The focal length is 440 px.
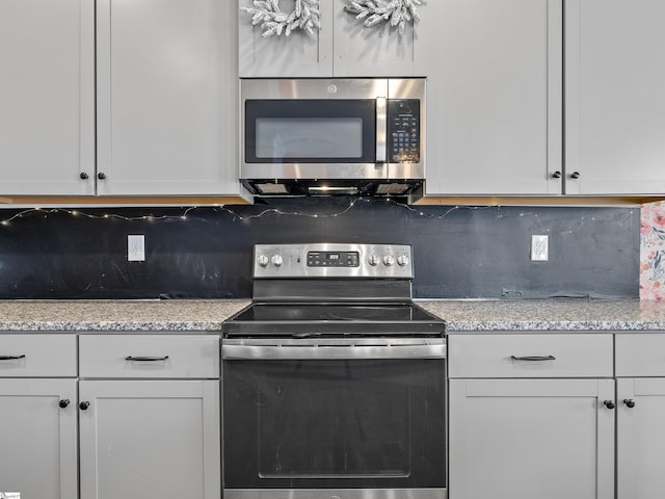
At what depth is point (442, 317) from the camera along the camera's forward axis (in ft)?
5.10

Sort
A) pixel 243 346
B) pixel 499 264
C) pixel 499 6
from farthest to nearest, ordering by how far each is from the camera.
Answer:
pixel 499 264 → pixel 499 6 → pixel 243 346

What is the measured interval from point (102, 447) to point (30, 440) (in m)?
0.24

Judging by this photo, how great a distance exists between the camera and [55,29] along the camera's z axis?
1726 millimetres

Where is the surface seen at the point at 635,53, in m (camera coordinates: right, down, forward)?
(1.18, -0.77, 1.71)

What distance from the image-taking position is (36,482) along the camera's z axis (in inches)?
58.1

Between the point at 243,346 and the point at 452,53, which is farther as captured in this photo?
the point at 452,53

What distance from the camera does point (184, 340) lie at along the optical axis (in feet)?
4.82

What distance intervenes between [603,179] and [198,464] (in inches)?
72.1

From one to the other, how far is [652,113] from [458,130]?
2.48ft

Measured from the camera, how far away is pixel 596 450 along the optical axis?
1.47m

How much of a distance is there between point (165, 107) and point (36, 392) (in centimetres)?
112

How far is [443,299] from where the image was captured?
6.75 feet

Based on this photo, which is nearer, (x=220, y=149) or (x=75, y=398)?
(x=75, y=398)

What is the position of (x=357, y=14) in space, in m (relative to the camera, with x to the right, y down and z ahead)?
(0.10, -0.90, 1.69)

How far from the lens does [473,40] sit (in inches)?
67.4

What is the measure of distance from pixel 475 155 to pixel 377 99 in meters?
0.44

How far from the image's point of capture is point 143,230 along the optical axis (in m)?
2.08

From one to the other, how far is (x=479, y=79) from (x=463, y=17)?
25 centimetres

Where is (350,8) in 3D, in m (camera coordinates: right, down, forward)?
(0.07, -0.93, 1.69)

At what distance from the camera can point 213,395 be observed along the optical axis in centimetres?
146

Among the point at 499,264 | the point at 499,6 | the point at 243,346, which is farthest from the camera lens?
the point at 499,264
